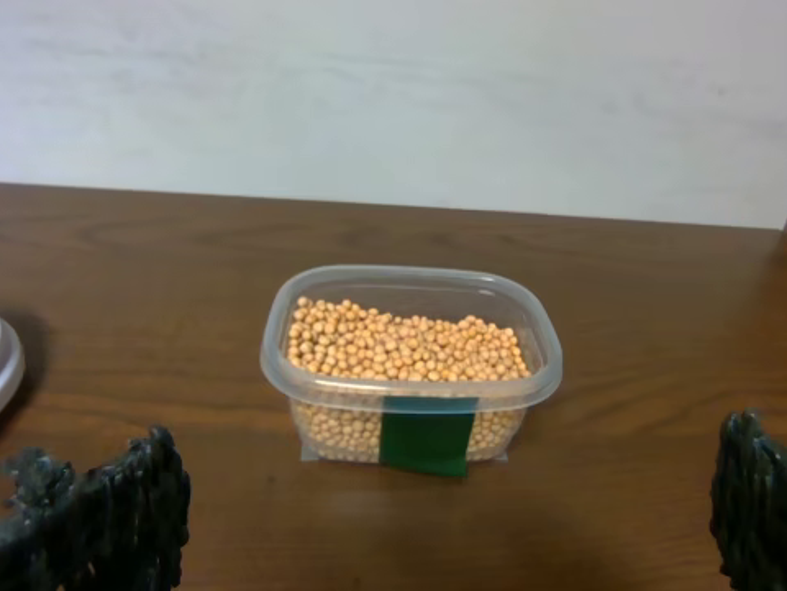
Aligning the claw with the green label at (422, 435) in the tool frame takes 0.4 in left and 4.3 in down.
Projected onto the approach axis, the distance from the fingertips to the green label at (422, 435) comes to 5.8 in.
